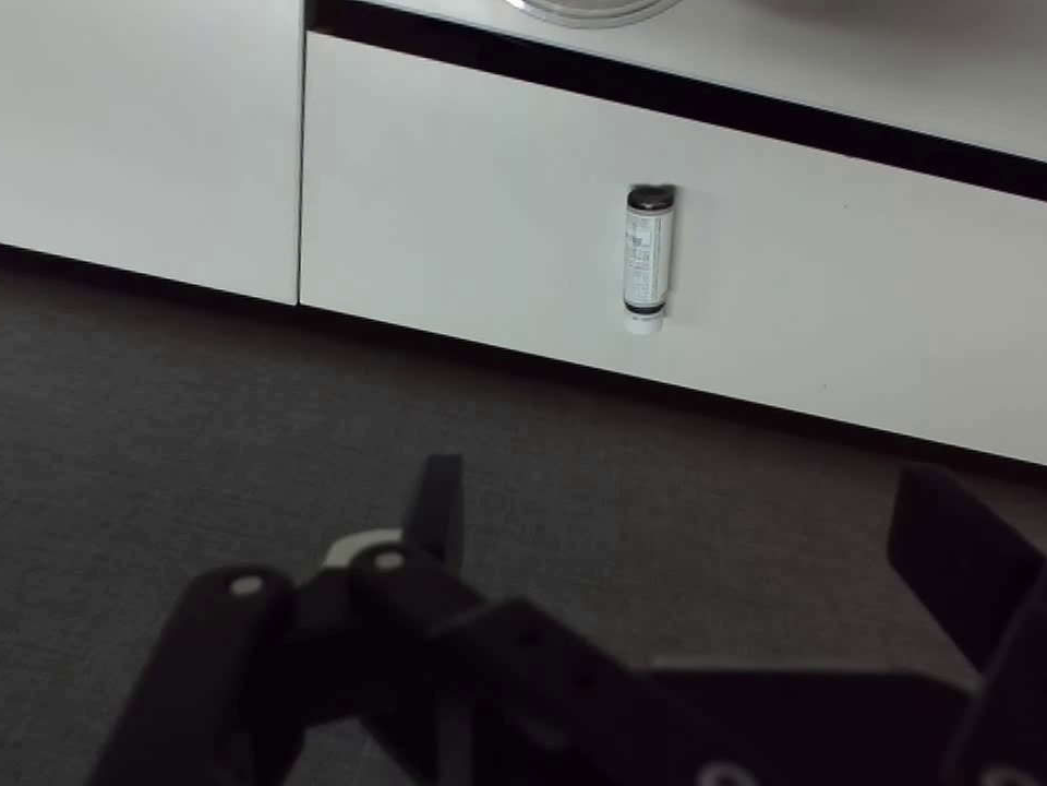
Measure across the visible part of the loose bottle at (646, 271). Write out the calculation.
Physical size ≈ 8.1 cm
Edges: (642, 334), (652, 185)
Size in pixels = √((652 - 642)² + (334 - 185)²) = 149 px
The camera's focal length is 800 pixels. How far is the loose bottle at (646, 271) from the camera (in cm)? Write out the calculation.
Distance = focal length × physical size / size in pixels = 800 × 8.1 / 149 = 43.5 cm
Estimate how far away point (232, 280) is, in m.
0.473
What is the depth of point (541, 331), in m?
0.475
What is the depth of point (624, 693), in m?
0.082
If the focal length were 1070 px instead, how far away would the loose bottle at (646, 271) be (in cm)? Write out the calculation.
Distance = focal length × physical size / size in pixels = 1070 × 8.1 / 149 = 58.2 cm
